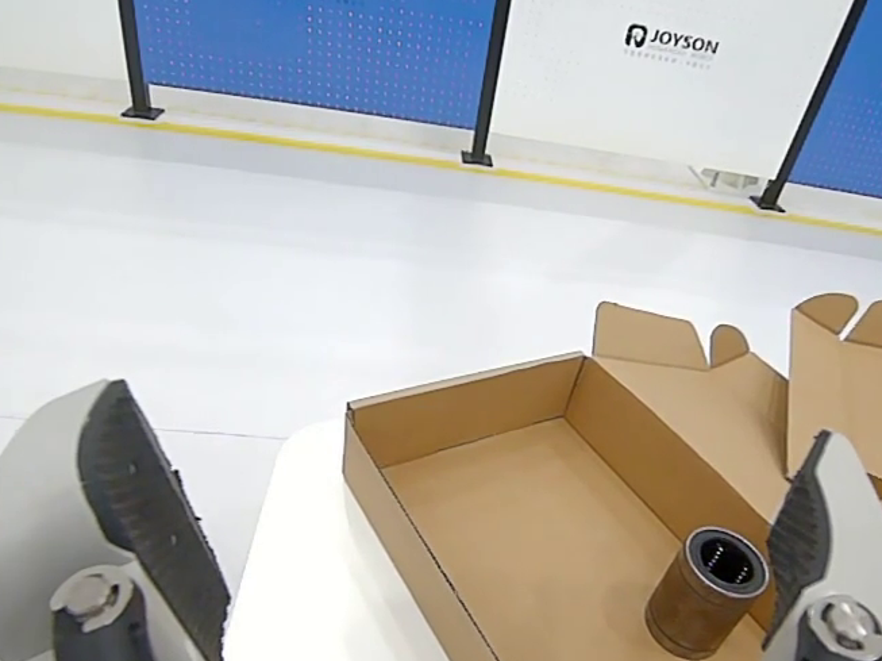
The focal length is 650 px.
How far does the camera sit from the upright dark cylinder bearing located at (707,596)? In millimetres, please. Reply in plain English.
The upright dark cylinder bearing located at (707,596) has a depth from the camera of 365 millimetres.
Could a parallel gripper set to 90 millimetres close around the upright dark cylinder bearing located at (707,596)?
Yes
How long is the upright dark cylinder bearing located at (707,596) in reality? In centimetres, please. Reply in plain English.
The physical length of the upright dark cylinder bearing located at (707,596) comes to roughly 8.4 centimetres.
